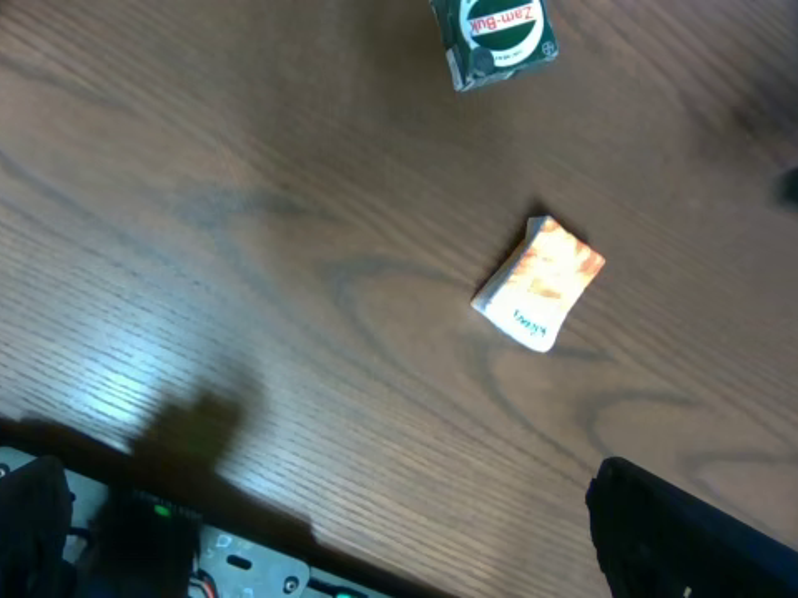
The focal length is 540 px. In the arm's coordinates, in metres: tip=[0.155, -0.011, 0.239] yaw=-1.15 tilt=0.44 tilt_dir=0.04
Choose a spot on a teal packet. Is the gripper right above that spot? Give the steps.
Teal packet: pixel (499, 42)
Going straight down, the gripper lands at: (253, 331)
Gap right in the picture ≈ 0.144 m
Gap up in the picture ≈ 0.178 m
Picture right, in the arm's axes = (cos(yaw), sin(yaw)) = (cos(-1.15), sin(-1.15)) = (0.408, -0.913)
Picture up, in the arm's axes = (-sin(yaw), cos(yaw)) = (0.913, 0.408)
Move = gap right × picture right + gap up × picture up = 0.144 × (0.408, -0.913) + 0.178 × (0.913, 0.408) = (0.221, -0.059) m
Target = tip + move = (0.155, -0.011) + (0.221, -0.059) = (0.376, -0.070) m
Distance to move = √(0.221² + (-0.059)²) = 0.229 m
Lined up (within 0.02 m)? 0.229 ≥ 0.02, so no
